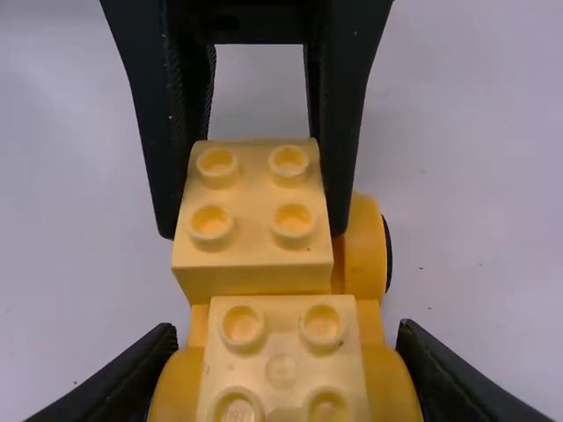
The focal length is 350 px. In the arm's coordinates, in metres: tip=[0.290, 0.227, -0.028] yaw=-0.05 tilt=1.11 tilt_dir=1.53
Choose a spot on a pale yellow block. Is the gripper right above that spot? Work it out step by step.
Pale yellow block: pixel (284, 353)
Where the gripper would land: (285, 341)
Error right in the image: about 0.001 m
Error up in the image: about -0.011 m
Image right, in the arm's axes = (cos(yaw), sin(yaw)) = (cos(-0.05), sin(-0.05)) = (0.999, -0.050)
Image up, in the arm's axes = (-sin(yaw), cos(yaw)) = (0.050, 0.999)
Move = error right * image right + error up * image up = 0.001 * (0.999, -0.050) + (-0.011) * (0.050, 0.999) = (0.000, -0.011) m
New position = tip + move = (0.290, 0.227) + (0.000, -0.011) = (0.290, 0.216) m
Distance to move = sqrt(0.000^2 + (-0.011)^2) = 0.011 m
Lined up (within 0.02 m)? 0.011 < 0.02, so yes
